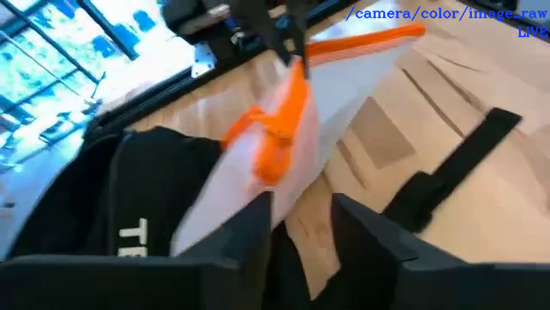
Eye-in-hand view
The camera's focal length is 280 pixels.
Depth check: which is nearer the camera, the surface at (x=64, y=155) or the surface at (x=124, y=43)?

The surface at (x=64, y=155).

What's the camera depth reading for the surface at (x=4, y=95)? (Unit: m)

2.86 metres.

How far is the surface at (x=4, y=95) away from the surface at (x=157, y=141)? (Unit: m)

3.73 metres.

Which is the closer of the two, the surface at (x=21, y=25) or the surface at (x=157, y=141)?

The surface at (x=157, y=141).

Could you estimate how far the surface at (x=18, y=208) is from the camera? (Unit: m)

2.30 metres.

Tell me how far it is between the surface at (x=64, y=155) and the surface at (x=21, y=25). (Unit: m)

1.27 metres.

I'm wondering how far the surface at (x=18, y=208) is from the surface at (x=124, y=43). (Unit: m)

1.89 metres.

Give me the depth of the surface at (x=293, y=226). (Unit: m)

0.31 metres.

